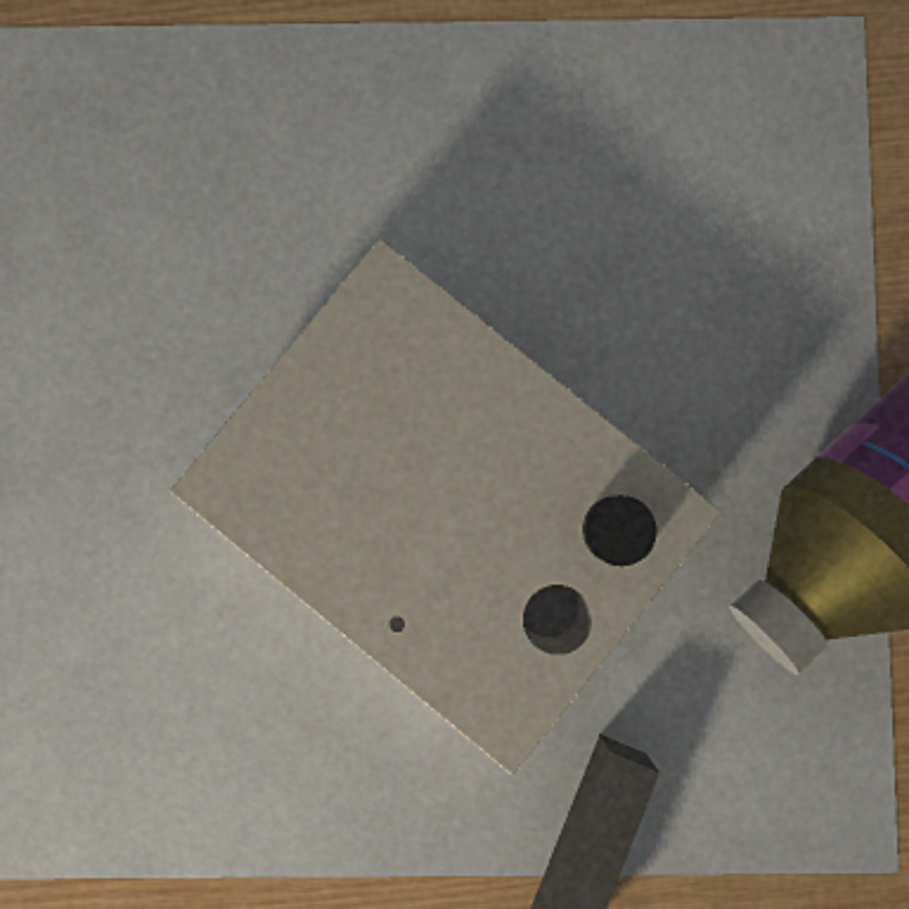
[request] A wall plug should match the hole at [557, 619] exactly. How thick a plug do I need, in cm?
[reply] 2.3cm
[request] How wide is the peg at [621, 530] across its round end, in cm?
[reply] 2.3cm
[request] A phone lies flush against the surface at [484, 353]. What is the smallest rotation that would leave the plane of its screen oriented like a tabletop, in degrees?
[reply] 0 deg
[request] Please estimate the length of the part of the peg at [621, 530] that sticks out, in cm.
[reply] 0.8cm
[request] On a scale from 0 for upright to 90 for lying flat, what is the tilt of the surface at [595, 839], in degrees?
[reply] 90 deg
